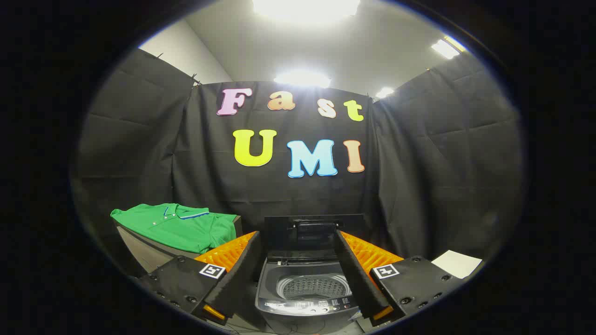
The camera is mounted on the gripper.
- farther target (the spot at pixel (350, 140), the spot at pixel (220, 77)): spot at pixel (220, 77)
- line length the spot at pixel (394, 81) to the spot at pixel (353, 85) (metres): 0.936
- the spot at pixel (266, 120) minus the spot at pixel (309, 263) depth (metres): 0.596
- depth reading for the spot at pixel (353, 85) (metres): 2.512
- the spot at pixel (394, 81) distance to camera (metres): 2.085
